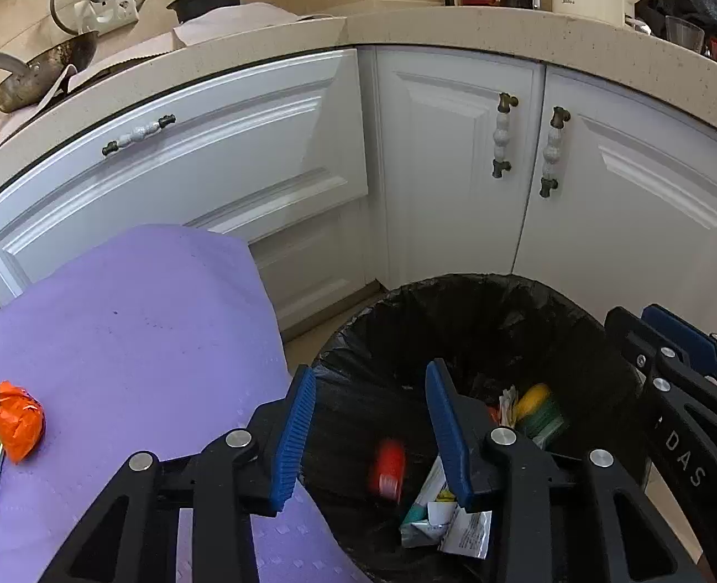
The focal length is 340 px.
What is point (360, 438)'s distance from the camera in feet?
0.85

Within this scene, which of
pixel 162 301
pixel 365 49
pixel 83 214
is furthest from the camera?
pixel 365 49

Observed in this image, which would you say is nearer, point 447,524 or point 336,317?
point 447,524

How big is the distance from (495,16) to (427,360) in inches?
15.94

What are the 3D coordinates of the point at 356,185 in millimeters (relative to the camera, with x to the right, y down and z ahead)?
(-4, -222, 685)

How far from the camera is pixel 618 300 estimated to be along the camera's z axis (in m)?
0.35

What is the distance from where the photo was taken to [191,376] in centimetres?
16.0

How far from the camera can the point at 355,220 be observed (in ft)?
2.58

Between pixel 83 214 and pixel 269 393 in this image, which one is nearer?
pixel 269 393

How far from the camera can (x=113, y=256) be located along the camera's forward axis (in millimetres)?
263

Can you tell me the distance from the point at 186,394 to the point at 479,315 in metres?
0.26

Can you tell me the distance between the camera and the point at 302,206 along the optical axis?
0.64m

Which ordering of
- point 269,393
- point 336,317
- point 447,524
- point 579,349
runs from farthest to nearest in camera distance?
point 336,317
point 579,349
point 447,524
point 269,393

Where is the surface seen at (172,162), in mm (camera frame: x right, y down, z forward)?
(-291, -199, 443)

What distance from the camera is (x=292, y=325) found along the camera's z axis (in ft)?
2.89

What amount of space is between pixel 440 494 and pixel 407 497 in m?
0.03

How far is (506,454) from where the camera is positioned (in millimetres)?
66

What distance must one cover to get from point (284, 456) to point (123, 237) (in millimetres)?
330

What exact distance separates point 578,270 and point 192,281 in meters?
0.45

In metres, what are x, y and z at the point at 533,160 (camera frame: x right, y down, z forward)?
(0.227, -0.171, 0.376)

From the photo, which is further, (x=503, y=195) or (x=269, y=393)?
(x=503, y=195)

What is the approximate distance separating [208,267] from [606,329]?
0.884 feet

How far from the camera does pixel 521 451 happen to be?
0.07 metres
